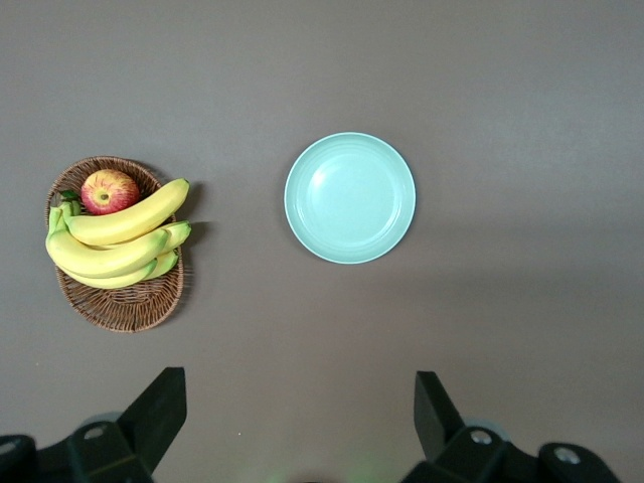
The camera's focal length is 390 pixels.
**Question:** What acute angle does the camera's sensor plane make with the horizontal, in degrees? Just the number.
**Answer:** 9

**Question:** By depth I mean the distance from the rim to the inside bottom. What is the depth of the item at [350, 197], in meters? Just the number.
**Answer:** 0.017

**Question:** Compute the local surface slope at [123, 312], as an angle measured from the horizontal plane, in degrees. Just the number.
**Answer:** 31

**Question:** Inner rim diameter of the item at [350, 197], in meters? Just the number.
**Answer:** 0.186

